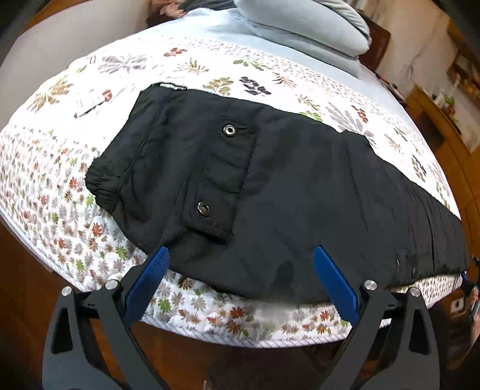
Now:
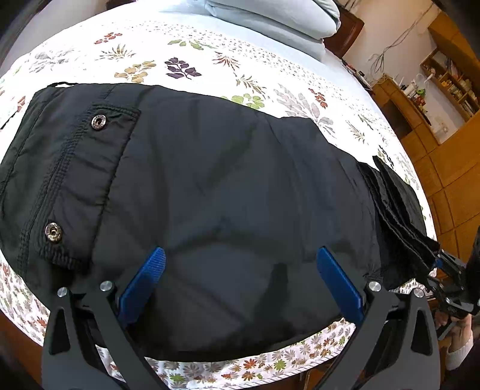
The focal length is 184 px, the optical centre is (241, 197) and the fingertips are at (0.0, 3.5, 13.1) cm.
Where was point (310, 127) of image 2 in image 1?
[363, 142]
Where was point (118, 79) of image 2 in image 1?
[208, 90]
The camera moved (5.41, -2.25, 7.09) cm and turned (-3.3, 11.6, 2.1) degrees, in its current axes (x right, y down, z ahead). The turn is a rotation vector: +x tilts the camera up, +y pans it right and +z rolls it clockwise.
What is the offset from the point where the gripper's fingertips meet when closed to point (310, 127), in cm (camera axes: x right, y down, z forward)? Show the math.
Same point in image 1: (363, 142)
Lens distortion: too large to triangulate
Depth by eye ≈ 21.4 cm
Right of the camera ≈ 8.9 cm
Down from the camera ≈ -9.0 cm
Offset = (right, down, depth) - fingertips = (8.9, -9.0, 21.4) - (0.0, 3.5, 13.1) = (8.9, -12.5, 8.3) cm
Between the fingers? no
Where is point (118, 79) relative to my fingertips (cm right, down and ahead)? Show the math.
Same point in image 1: (208, 90)
Lens distortion: too large to triangulate
Depth by eye ≈ 17.4 cm
Right of the camera ≈ -17.1 cm
Down from the camera ≈ -16.5 cm
Offset = (right, down, depth) - fingertips = (-17.1, -16.5, 17.4) - (0.0, 3.5, 13.1) = (-17.1, -20.0, 4.3) cm
Between the fingers? no
